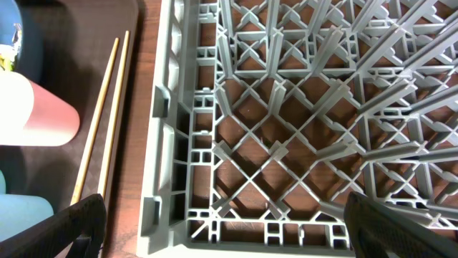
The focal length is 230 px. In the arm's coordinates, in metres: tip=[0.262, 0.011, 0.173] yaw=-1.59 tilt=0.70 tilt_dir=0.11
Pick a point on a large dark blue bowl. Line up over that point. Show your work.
Large dark blue bowl: at (31, 43)
Spot straight below the gripper: (243, 198)
Offset right in the picture ~ -0.267 m
Offset up in the picture ~ 0.186 m
Picture right, in the arm's axes = (cos(yaw), sin(yaw)) = (cos(-1.59), sin(-1.59)) = (-0.019, -1.000)
Picture up, in the arm's axes = (-sin(yaw), cos(yaw)) = (1.000, -0.019)
Move = offset right * picture right + offset up * picture up = -0.267 * (-0.019, -1.000) + 0.186 * (1.000, -0.019) = (0.191, 0.263) m
Goal = tip + move = (0.262, 0.011) + (0.191, 0.263) = (0.453, 0.274) m
Distance to move = sqrt(0.191**2 + 0.263**2) = 0.325 m
Lined up before moving (within 0.02 m)? 0.325 >= 0.02, so no
